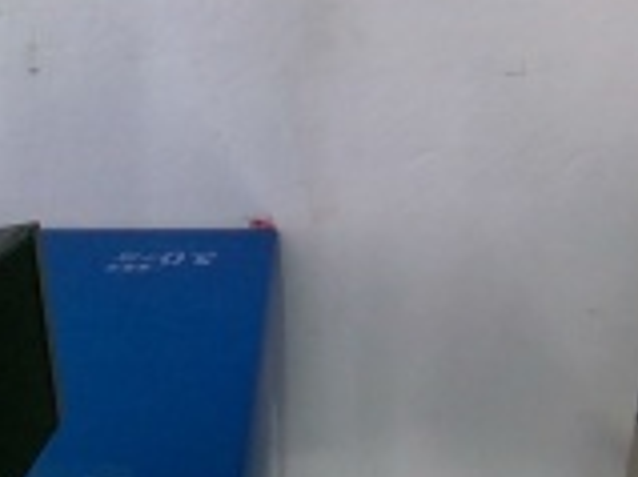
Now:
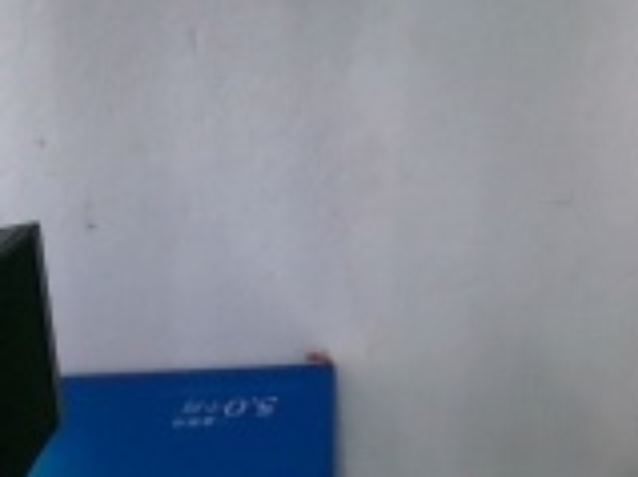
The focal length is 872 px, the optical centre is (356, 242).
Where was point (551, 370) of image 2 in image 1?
[497, 251]
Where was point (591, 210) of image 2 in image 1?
[544, 83]
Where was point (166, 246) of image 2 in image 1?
[111, 96]
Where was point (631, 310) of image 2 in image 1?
[580, 192]
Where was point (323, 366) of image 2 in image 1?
[266, 233]
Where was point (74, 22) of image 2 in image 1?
out of view
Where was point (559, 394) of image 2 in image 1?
[504, 277]
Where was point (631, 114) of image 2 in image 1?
out of view
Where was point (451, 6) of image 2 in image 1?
out of view
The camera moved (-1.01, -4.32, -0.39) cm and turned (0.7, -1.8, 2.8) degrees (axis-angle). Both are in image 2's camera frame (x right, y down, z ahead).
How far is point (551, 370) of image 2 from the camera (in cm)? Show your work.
Match in image 1: (497, 251)
Lens distortion: small
Corrected for the turn = (497, 251) rotated by (-0.7, 1.8, -2.8) degrees = (526, 254)
Parallax in y = 254 − 370 = -116 px
Pixels from centre = 254 − 242 = 12 px
Depth = (focal length × move down − pixels from centre × move ahead) ÷ parallax = (872 × (-4.32) − 12 × (-0.39)) ÷ (-116) = (-3767.04 − (-4.68)) ÷ (-116) = -3762.36 ÷ (-116) = 32.4 cm
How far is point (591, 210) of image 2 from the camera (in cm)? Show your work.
Match in image 1: (544, 83)
Lens distortion: small
Corrected for the turn = (544, 83) rotated by (-0.7, 1.8, -2.8) degrees = (565, 83)
Parallax in y = 83 − 210 = -127 px
Pixels from centre = 83 − 242 = -159 px
Depth = (focal length × move down − pixels from centre × move ahead) ÷ parallax = (872 × (-4.32) − (-159) × (-0.39)) ÷ (-127) = (-3767.04 − 62.01) ÷ (-127) = -3829.05 ÷ (-127) = 30.2 cm
